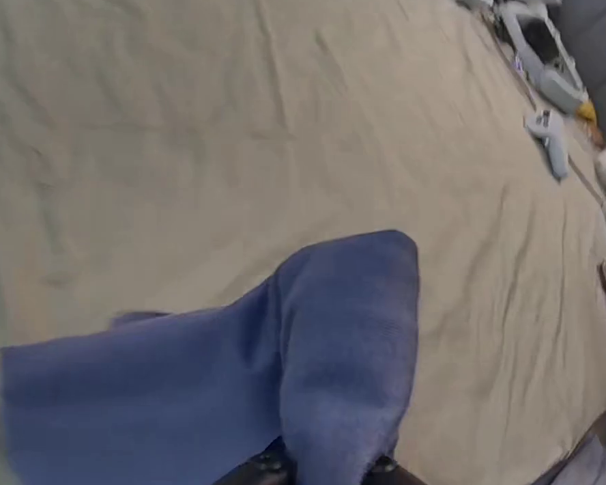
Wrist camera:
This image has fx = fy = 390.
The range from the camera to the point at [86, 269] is 222mm.
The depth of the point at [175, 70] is 319mm.
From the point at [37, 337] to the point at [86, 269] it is 53mm.
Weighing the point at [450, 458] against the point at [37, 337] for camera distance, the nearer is the point at [37, 337].
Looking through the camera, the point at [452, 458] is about 259mm away.
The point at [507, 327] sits 345mm from the camera.
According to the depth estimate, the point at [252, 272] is 266mm from the camera.
